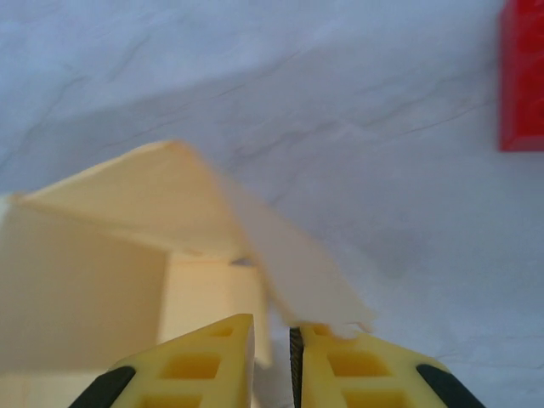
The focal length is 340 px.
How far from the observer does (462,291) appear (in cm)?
13.6

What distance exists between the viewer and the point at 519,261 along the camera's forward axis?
0.131 metres

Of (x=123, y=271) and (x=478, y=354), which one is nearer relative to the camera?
(x=123, y=271)

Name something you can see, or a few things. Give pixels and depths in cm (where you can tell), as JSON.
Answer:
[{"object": "small red block", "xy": [520, 76], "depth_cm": 12.4}, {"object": "box", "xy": [85, 280]}]

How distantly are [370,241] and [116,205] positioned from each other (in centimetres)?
10.7

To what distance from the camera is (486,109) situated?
0.466 feet

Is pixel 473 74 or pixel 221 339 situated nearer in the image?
pixel 221 339

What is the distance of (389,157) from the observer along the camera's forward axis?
0.153 meters

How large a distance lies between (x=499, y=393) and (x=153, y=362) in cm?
13.4

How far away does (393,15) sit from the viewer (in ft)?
0.530

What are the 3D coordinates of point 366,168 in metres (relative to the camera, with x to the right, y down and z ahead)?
(0.046, -0.017, 0.155)

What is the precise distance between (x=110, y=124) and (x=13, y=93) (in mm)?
104

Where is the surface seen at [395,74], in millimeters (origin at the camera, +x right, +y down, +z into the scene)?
(60, -62, 157)

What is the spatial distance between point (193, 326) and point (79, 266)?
0.089 metres

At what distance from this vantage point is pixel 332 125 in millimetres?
164

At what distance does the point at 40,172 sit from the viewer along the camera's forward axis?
0.747ft

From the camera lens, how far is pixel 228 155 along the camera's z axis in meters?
0.181

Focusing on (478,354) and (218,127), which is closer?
(478,354)
